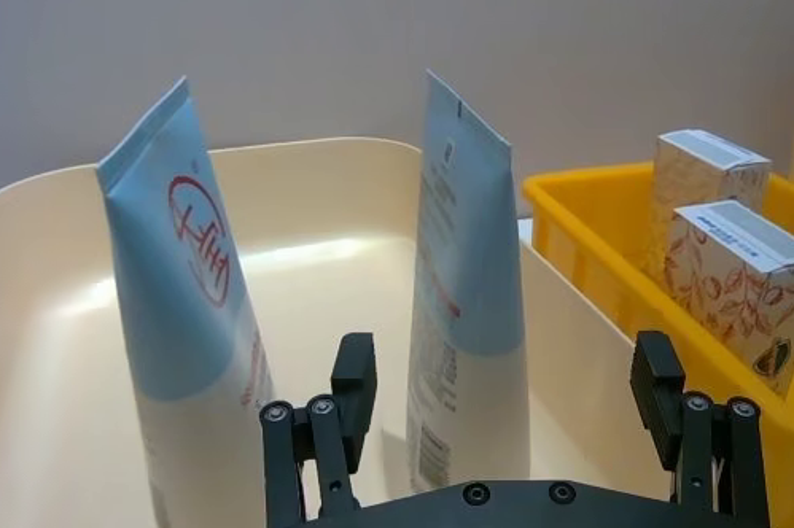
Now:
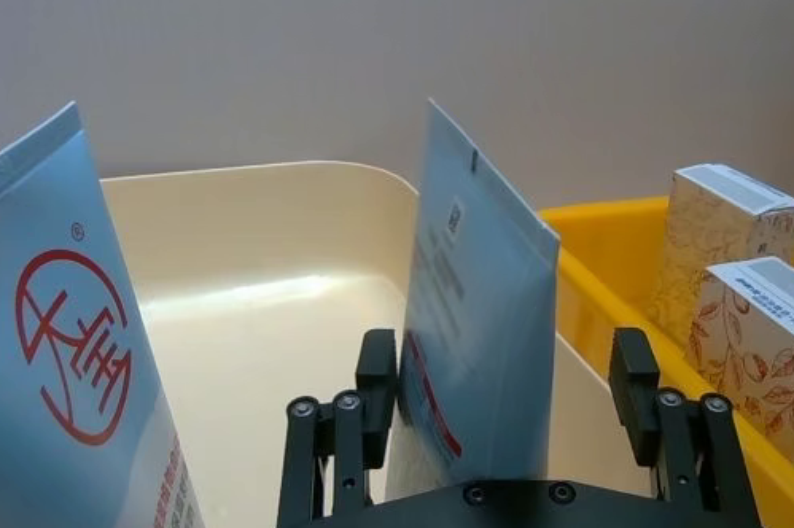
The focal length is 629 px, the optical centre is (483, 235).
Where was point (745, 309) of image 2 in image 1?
[703, 240]
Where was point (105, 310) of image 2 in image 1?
[213, 223]
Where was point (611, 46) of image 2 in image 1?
[604, 29]
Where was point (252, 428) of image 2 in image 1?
[299, 359]
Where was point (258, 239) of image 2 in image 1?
[296, 207]
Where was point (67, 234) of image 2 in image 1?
[189, 167]
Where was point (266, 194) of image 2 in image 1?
[302, 167]
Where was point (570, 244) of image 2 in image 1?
[566, 201]
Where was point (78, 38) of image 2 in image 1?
[144, 36]
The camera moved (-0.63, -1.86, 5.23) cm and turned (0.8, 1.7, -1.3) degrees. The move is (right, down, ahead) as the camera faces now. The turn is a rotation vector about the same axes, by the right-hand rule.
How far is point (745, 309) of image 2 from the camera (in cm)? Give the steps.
In image 1: (703, 240)
Lens distortion: small
Without the rotation = (703, 240) rotated by (-0.8, -1.7, 1.3) degrees = (682, 253)
Disparity in x = 682 - 745 = -63 px
Pixels from centre = 682 - 483 = 199 px
Depth = (focal length * move right - pixels from centre * move ahead) / disparity = (629 * (-0.63) - 199 * 5.23) / (-63) = (-396.27 - 1040.77) / (-63) = -1437.04 / (-63) = 22.8 cm
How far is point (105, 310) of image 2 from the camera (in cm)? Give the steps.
In image 1: (213, 223)
Lens distortion: small
Without the rotation = (213, 223) rotated by (-0.8, -1.7, 1.3) degrees = (191, 225)
Disparity in x = 191 - 105 = 86 px
Pixels from centre = 191 - 483 = -292 px
Depth = (focal length * move right - pixels from centre * move ahead) / disparity = (629 * (-0.63) - (-292) * 5.23) / 86 = (-396.27 - (-1527.16)) / 86 = 1130.89 / 86 = 13.1 cm
